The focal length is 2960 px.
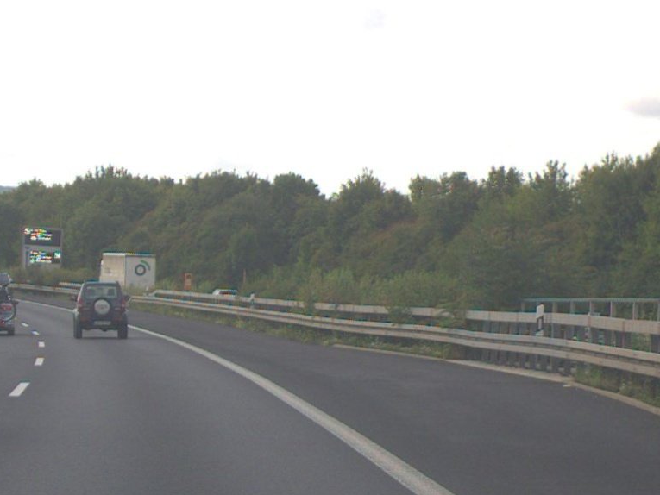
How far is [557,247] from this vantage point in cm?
6366

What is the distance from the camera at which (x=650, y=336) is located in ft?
150

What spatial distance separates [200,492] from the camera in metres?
21.8

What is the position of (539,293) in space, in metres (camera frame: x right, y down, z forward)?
(4.49, 0.99, 63.76)

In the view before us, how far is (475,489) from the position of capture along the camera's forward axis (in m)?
22.4

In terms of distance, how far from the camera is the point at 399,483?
23055mm

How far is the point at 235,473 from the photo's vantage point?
24.0 m

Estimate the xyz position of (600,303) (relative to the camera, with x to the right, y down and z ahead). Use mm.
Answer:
(5181, 1059, 56928)

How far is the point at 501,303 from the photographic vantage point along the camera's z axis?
210ft

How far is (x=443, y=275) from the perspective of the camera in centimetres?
7151

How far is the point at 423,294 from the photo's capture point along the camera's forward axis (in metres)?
71.2

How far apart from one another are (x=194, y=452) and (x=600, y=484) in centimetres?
469

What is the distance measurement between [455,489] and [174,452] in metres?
4.89

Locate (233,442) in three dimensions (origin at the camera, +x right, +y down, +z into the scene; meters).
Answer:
(-0.93, 1.86, 28.35)
